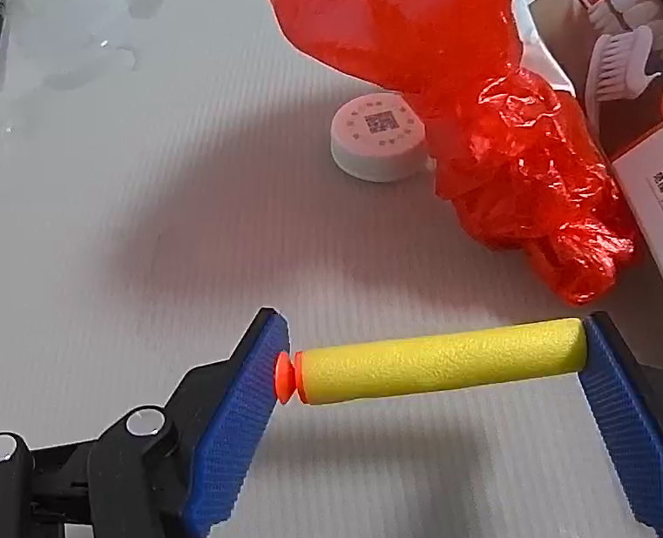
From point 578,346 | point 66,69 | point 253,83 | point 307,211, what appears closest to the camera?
point 578,346

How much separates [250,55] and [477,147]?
15.6 centimetres

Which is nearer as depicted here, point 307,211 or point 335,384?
point 335,384

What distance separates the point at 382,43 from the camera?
125mm

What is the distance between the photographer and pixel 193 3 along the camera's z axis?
28.8 cm

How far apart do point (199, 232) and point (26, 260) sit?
2.94 inches

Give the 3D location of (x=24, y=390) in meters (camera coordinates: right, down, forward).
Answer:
(-0.104, 0.044, 0.156)

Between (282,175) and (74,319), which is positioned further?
(282,175)

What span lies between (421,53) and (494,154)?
0.110 feet

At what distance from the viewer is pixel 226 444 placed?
0.087m

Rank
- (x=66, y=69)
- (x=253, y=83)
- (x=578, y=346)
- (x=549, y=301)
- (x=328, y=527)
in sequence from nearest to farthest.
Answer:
1. (x=578, y=346)
2. (x=328, y=527)
3. (x=549, y=301)
4. (x=253, y=83)
5. (x=66, y=69)

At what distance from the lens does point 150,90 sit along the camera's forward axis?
23.9 centimetres

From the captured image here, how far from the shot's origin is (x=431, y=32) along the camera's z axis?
4.77 inches

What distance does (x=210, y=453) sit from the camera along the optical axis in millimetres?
80

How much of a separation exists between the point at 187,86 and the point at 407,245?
136mm

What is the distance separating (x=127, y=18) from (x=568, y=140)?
10.69 inches

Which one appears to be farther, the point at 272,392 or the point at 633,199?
the point at 633,199

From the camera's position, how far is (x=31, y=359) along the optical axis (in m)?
0.163

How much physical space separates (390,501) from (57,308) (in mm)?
127

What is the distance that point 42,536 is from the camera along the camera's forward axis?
70 millimetres

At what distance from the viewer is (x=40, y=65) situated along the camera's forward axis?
26.8cm

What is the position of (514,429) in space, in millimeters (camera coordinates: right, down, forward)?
(48, 46, 138)

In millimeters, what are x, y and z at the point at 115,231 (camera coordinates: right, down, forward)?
(-82, -12, 191)
